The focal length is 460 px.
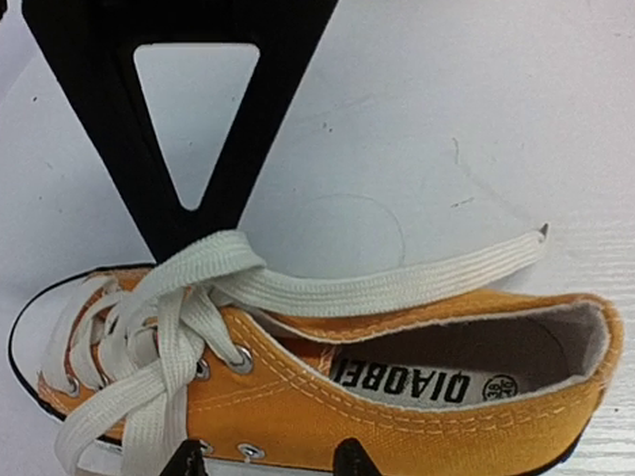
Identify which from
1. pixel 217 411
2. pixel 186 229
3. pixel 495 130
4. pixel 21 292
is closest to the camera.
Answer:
pixel 186 229

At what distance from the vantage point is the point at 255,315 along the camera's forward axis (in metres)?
0.123

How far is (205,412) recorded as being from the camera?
0.133 meters

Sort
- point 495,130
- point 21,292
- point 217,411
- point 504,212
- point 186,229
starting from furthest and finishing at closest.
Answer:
1. point 21,292
2. point 495,130
3. point 504,212
4. point 217,411
5. point 186,229

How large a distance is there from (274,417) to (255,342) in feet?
0.075

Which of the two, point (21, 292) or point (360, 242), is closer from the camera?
point (360, 242)

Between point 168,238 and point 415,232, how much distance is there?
11.8 cm

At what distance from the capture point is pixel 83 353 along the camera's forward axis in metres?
0.153

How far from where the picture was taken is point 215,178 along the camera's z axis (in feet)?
0.343

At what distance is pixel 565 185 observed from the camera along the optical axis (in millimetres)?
183

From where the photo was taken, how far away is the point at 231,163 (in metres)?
0.102

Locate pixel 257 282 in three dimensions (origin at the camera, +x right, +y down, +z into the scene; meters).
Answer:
(-0.015, 0.012, 0.118)

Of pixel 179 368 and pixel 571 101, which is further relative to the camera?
pixel 571 101

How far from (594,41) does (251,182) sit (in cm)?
23.0

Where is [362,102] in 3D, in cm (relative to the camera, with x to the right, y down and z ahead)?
(2.6, -7.5, 24.9)

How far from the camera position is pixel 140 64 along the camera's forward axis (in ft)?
1.228

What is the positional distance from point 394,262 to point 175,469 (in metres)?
0.135

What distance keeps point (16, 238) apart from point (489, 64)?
35.0 centimetres

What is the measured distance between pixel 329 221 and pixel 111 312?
4.14 inches

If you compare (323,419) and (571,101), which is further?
(571,101)

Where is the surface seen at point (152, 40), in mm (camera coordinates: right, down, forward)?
(-34, -42, 87)

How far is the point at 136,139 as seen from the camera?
0.097 m

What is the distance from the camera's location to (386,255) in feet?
0.646
